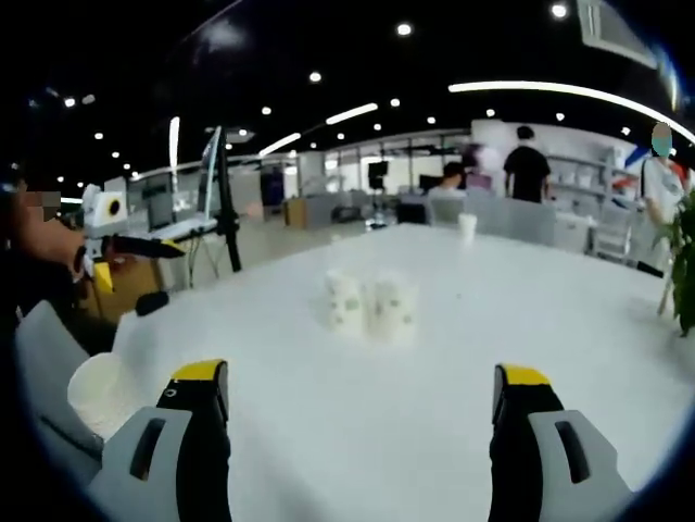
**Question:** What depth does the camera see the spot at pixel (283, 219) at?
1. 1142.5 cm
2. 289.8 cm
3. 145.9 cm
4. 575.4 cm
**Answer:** 4

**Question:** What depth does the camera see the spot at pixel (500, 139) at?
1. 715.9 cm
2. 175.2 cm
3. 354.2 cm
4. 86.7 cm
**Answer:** 3

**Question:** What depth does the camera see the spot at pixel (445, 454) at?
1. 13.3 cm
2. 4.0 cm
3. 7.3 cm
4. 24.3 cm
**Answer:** 1

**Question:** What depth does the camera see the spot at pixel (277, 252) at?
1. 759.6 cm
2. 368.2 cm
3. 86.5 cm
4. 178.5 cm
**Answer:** 2

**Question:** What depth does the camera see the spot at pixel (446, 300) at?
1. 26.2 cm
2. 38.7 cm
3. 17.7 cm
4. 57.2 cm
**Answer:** 2

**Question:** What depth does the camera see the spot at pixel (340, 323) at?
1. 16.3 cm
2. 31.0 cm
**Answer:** 2

